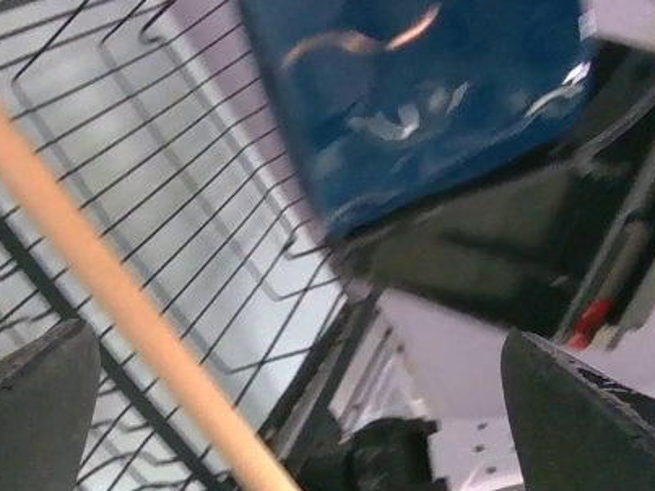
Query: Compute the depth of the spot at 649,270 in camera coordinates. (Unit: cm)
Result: roughly 22.7 cm
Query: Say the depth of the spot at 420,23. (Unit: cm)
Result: roughly 17.8 cm
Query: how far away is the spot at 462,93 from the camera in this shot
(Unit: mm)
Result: roughly 182 mm
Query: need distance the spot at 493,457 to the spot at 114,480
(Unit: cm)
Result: roughly 28.4 cm
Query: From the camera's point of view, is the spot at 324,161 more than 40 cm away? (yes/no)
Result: no
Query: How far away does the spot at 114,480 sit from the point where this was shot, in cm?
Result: roughly 48.0 cm
